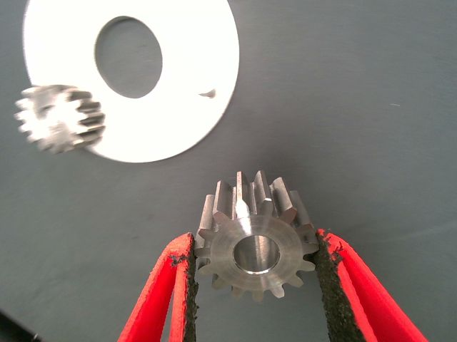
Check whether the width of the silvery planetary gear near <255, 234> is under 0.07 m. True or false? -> True.
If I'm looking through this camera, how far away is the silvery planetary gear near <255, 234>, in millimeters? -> 86 mm.
